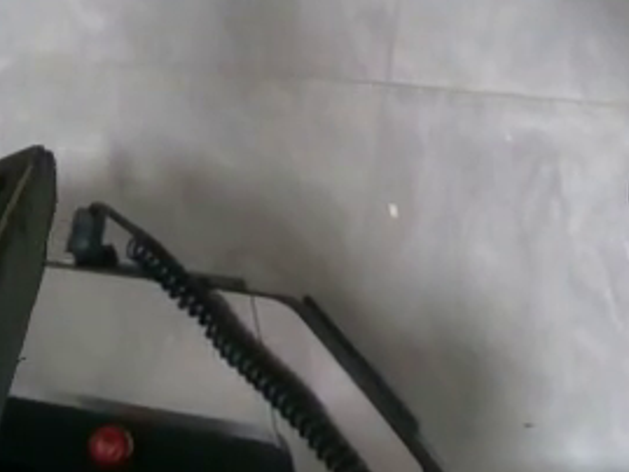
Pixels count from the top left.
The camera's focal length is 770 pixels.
**Question:** What distance separates point (x=83, y=459) from the camera (meters)?
**Answer:** 0.524

**Question:** For point (x=534, y=129) and point (x=220, y=370), how much farther from the camera is the first (meters)?
**Answer:** 0.220

**Question:** Please report the distance between the lens and point (x=447, y=234). Give it in meters.
**Answer:** 0.733

**Question:** Tell me the distance from the viewpoint to point (x=101, y=419). Give it in meters.
**Answer:** 0.524

**Question:** Judging from the image, how far is point (x=220, y=370) from point (x=513, y=8) (meters)?
**Answer:** 0.465

**Question:** Next, the distance between point (x=447, y=234) and point (x=101, y=419). Give it in meters.
**Answer:** 0.365

